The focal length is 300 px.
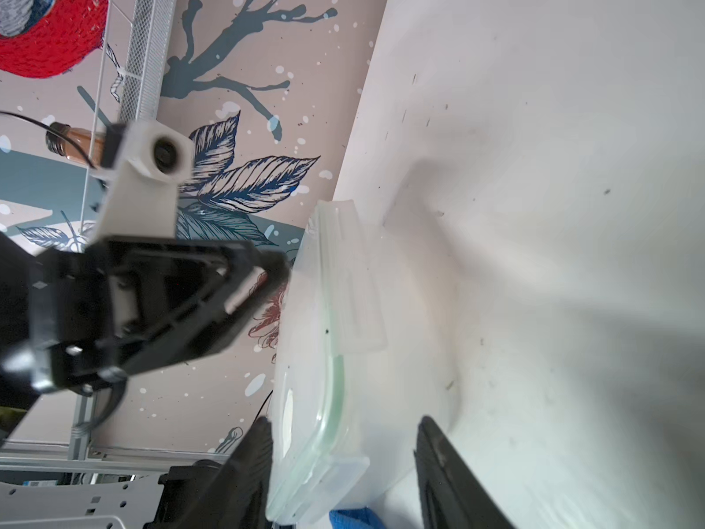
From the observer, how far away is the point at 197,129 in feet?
1.721

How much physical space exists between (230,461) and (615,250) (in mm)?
135

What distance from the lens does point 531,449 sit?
0.117m

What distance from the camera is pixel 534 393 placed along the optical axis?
121 mm

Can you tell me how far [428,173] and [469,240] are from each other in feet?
0.269

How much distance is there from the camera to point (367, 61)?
0.554 meters

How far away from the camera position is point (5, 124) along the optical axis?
44.9 centimetres

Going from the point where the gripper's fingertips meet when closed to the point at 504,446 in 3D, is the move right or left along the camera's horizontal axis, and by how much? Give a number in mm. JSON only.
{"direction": "right", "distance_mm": 67}

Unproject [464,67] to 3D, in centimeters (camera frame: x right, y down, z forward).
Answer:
(8.2, -13.6, 22.2)

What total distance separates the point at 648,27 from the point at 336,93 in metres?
0.518

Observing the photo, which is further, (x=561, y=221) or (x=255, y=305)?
(x=255, y=305)

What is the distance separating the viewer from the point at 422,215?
225 millimetres

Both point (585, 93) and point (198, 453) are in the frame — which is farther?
point (198, 453)

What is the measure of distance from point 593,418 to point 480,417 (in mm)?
47

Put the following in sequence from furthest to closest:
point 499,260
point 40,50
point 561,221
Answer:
point 40,50
point 499,260
point 561,221

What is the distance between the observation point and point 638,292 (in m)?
0.098

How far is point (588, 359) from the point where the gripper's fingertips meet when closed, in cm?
8.8

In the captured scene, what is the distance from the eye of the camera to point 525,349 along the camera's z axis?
5.04 inches

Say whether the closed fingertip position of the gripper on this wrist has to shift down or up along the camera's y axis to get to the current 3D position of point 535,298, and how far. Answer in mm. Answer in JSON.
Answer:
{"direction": "up", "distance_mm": 37}

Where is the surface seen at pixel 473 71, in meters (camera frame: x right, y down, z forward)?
(0.084, -0.125, 0.210)

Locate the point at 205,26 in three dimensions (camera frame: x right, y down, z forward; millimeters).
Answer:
(-247, -371, 479)

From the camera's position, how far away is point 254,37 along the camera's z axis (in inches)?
19.68

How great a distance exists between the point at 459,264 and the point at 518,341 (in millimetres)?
55

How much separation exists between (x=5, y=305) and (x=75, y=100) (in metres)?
0.487

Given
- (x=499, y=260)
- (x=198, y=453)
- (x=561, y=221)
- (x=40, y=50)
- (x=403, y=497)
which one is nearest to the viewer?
(x=561, y=221)

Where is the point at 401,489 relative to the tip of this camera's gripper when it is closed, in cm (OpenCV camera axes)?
(3.3, 7.6, 8.6)

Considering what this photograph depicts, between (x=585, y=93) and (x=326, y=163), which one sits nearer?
(x=585, y=93)
